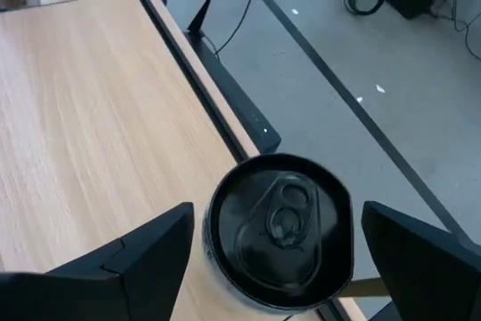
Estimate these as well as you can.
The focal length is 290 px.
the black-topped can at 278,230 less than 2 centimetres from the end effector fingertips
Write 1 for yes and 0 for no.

1

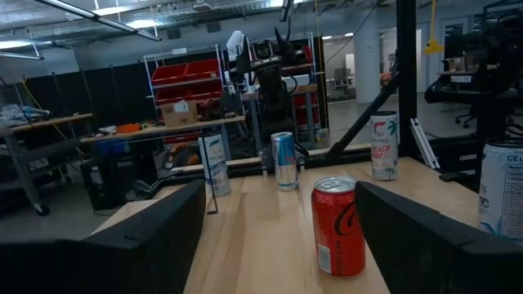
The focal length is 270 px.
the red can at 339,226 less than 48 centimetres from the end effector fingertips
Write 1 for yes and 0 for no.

1

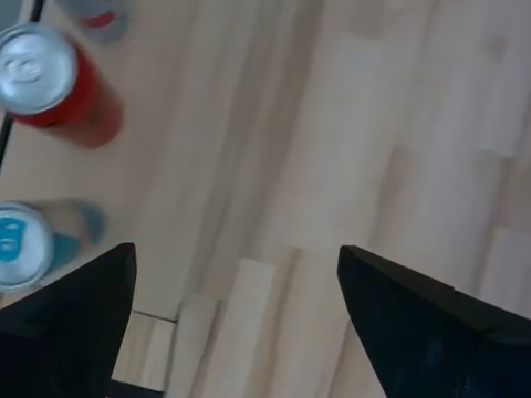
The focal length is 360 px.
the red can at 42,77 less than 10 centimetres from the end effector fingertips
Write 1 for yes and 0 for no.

0

